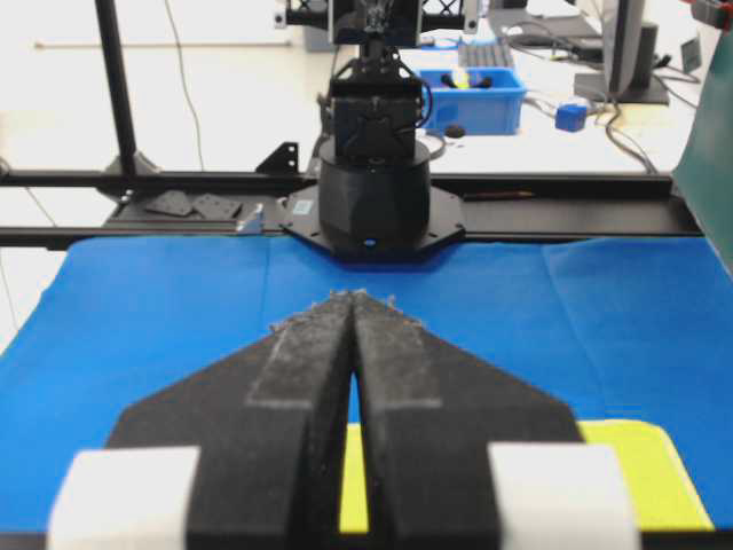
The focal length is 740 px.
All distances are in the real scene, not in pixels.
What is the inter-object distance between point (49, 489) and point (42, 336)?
7.63 inches

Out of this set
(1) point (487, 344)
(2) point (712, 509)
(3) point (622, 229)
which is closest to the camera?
(2) point (712, 509)

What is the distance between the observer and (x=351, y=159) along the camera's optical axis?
730 mm

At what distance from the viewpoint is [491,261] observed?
0.801 m

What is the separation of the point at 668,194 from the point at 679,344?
33.8 centimetres

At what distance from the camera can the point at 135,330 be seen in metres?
0.671

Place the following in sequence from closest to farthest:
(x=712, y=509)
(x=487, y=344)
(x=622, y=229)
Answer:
(x=712, y=509)
(x=487, y=344)
(x=622, y=229)

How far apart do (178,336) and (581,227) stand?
0.485 meters

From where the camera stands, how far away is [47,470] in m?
0.519

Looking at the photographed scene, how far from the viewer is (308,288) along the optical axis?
29.31 inches

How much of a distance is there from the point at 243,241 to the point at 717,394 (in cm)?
49.4

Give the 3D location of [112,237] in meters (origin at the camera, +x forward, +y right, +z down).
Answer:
(0.826, -0.276, -0.053)

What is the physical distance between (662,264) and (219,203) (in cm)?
51.7

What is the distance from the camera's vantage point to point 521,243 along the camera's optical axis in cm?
84.2

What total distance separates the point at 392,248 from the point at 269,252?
0.446 feet

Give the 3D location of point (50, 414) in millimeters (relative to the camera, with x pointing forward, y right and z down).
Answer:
(569, -238, 98)

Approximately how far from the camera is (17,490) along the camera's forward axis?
50.1 centimetres

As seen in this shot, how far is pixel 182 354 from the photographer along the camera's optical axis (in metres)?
0.643

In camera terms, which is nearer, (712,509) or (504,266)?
(712,509)

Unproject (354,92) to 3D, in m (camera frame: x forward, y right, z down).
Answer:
(0.692, -0.007, -0.180)

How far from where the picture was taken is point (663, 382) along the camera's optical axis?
63.0cm

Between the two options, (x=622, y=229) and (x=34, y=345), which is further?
(x=622, y=229)
